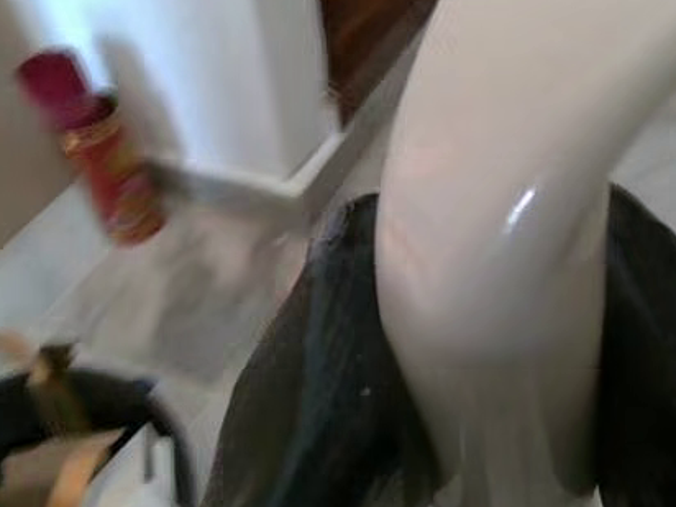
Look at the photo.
1. Identify the one closer to the camera: point <45, 401> or point <200, 253>.
Point <45, 401>.
2. So how far away from us is point <396, 340> in this picture?
0.061 m.
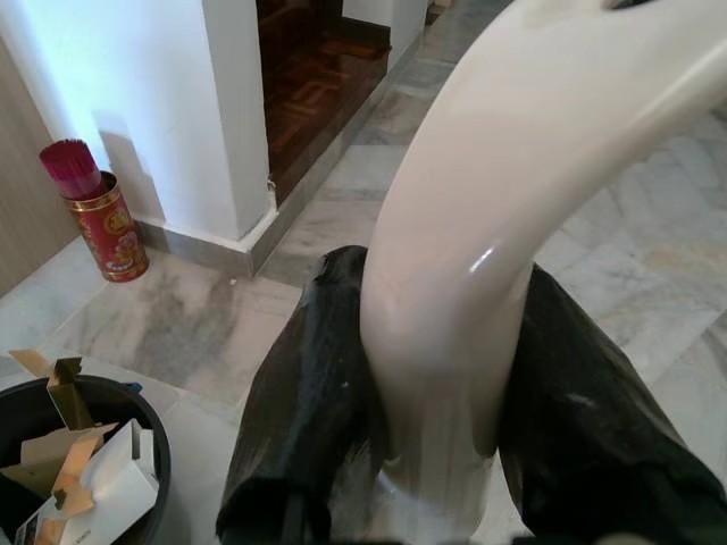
3. Identify the one closer to the camera: point <103, 392> or point <699, 410>.
Point <103, 392>.
4. So how far away from us is point <636, 318> in this picture?
1.008 m.
